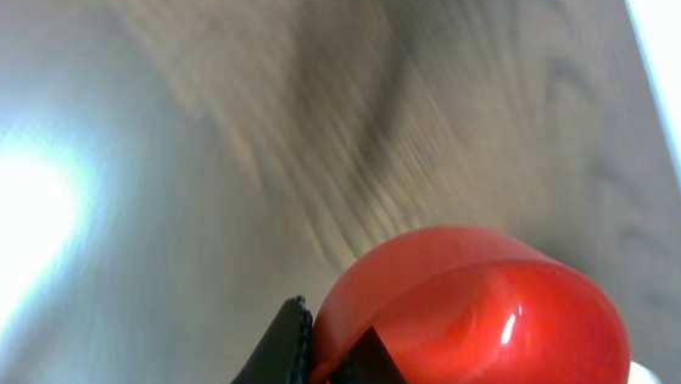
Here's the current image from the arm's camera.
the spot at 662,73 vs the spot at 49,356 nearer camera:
the spot at 49,356
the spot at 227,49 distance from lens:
9.3 in
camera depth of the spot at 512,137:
13.2 in
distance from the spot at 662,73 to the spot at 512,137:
6.9 in
